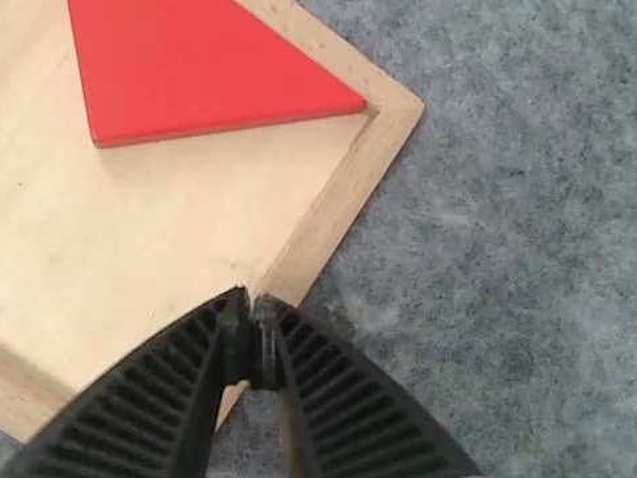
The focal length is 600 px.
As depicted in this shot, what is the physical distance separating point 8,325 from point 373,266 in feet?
0.298

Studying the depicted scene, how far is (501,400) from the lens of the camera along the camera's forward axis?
170 mm

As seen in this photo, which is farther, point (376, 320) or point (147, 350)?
point (376, 320)

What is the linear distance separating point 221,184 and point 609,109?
120mm

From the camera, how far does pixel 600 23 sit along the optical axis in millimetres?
186

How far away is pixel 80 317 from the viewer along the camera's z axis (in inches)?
5.61

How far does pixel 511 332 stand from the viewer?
0.563 feet

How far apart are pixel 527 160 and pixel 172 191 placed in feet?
0.333

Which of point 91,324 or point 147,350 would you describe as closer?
point 147,350

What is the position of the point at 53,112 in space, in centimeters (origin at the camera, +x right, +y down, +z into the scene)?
(-6.4, -3.1, 14.2)

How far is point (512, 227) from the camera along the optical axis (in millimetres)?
174

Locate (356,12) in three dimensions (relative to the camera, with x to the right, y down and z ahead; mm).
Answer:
(11, -63, 166)

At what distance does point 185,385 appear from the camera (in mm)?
100

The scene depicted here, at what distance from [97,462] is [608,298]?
5.97 inches

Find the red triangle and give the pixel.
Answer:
(171, 41)

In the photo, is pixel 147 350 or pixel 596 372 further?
pixel 596 372

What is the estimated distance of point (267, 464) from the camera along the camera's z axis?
0.152 m

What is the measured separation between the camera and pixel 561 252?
0.177 metres
